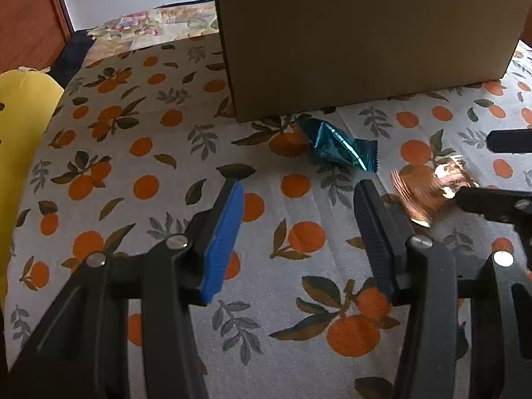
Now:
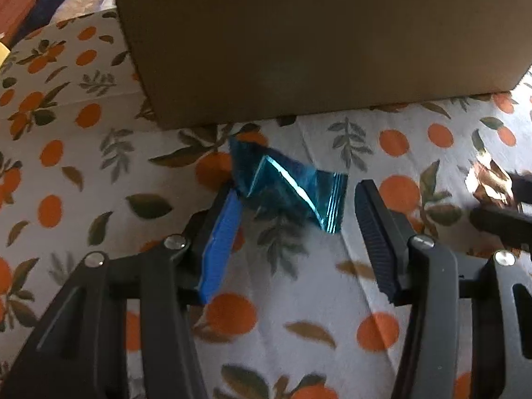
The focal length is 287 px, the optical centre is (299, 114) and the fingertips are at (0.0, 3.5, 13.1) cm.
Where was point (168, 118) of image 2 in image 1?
[245, 114]
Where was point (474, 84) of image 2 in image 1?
[466, 76]
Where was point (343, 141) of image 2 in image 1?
[371, 120]
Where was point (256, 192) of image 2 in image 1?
[318, 153]
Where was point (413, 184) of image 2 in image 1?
[425, 145]
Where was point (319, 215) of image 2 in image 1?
[362, 163]
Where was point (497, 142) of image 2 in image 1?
[489, 115]
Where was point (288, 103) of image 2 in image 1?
[327, 99]
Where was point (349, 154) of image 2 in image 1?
[376, 128]
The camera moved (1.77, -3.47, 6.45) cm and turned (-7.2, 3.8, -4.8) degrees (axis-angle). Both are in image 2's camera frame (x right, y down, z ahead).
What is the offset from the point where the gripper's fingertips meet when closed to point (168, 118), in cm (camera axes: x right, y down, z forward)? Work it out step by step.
Match in image 1: (245, 114)
Lens distortion: too large to triangulate
Depth by eye ≈ 14.6 cm
Right of the camera ≈ -7.2 cm
Down from the camera ≈ 0.3 cm
From the fingertips = (right, down, depth) - fingertips = (-7.2, 0.3, 14.6) - (0.0, 3.5, 13.1) = (-7.2, -3.2, 1.5) cm
Between the fingers? no
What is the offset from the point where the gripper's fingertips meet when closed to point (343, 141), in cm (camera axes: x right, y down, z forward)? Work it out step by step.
Match in image 1: (371, 120)
Lens distortion: small
With the camera's turn undone = (371, 120) rotated by (7.2, -3.8, 4.8) degrees = (352, 89)
Disparity in y = 89 - 141 = -52 px
Pixels from centre = 89 - 114 = -25 px
Depth = (focal length × move down - pixels from centre × move ahead) / disparity = (287 × (-3.47) - (-25) × 6.45) / (-52) = (-995.89 - (-161.25)) / (-52) = -834.64 / (-52) = 16.1 cm
Right of the camera = (x - centre x) × depth / focal length = (343 - 299) × 16.1 / 287 = 2.5 cm
Down from the camera = (y - centre y) × depth / focal length = (141 - 114) × 16.1 / 287 = 1.5 cm
From the fingertips = (right, down, depth) - fingertips = (2.5, 1.5, 16.1) - (0.0, 3.5, 13.1) = (2.5, -2.0, 3.0) cm
Between the fingers? no
